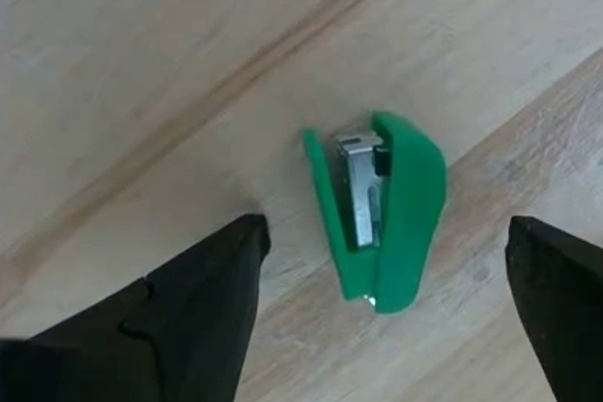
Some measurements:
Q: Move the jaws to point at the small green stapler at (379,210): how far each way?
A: left by 0.1 cm and up by 1.1 cm
